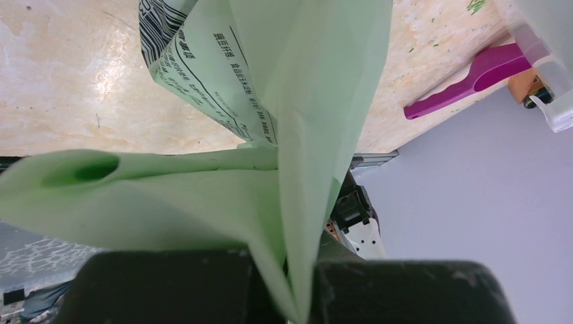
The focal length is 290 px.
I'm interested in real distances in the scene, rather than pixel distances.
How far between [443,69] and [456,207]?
1.664 feet

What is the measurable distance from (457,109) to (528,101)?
13.2 cm

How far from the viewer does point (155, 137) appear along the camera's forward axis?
0.293 meters

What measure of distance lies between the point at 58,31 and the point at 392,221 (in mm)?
919

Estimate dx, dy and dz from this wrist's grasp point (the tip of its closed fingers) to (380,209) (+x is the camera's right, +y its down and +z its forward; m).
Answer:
(0.288, 0.135, 0.797)

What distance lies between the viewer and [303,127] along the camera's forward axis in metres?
0.083

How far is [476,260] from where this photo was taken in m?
0.033

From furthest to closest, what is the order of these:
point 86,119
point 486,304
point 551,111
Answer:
1. point 86,119
2. point 551,111
3. point 486,304

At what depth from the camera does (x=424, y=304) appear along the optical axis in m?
0.034

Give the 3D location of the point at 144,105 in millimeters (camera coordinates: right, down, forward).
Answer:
(-123, -47, 243)

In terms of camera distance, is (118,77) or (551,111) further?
(118,77)

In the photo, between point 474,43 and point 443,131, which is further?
point 443,131

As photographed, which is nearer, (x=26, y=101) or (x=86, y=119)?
(x=26, y=101)

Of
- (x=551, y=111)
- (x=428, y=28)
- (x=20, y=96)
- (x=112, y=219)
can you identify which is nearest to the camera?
(x=112, y=219)

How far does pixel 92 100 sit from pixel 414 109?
46.1 centimetres

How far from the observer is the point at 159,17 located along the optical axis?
6.46 inches

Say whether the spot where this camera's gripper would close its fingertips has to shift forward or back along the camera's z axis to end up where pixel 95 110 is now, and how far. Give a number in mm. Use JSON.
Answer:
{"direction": "forward", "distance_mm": 77}

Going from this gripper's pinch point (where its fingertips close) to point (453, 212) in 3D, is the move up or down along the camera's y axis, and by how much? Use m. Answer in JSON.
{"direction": "down", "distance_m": 0.122}

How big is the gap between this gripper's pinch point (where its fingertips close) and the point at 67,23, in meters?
0.155

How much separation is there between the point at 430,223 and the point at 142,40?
87.0 cm

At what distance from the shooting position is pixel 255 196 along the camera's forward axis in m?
0.085

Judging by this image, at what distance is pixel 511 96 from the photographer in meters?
0.704

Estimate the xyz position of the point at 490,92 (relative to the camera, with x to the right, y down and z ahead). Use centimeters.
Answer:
(47.4, -16.5, 68.9)

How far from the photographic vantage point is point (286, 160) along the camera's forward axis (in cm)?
7.9

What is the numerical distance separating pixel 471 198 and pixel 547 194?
15.6 cm

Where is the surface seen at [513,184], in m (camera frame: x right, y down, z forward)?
(0.547, 0.056, 0.712)

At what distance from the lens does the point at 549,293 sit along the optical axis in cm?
3.1
